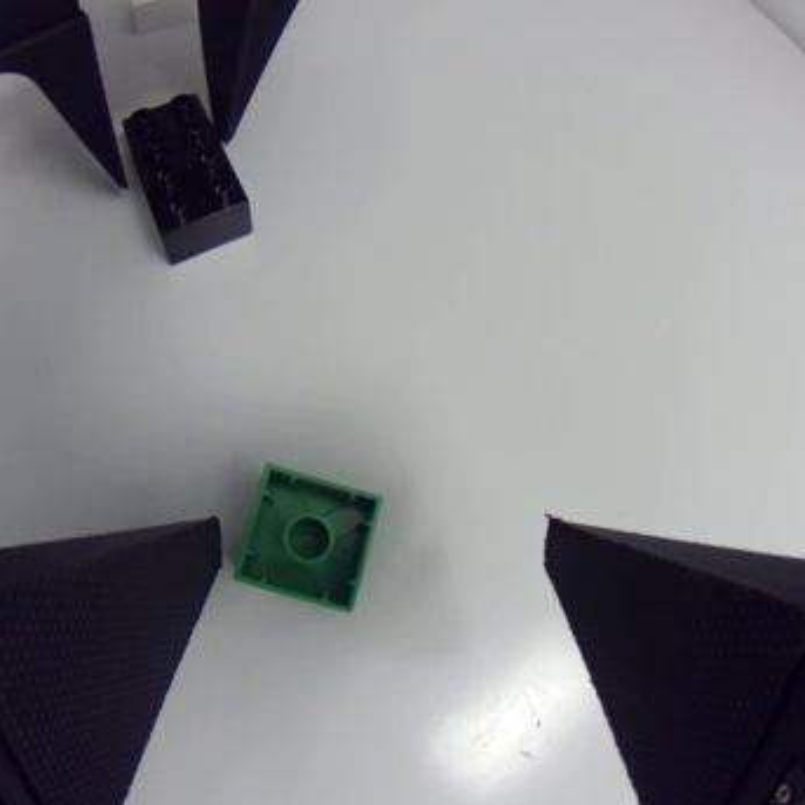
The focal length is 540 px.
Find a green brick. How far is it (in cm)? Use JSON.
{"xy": [313, 517], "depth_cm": 13.3}
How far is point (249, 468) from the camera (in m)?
0.154
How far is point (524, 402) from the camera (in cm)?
17.5
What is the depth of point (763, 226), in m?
0.233
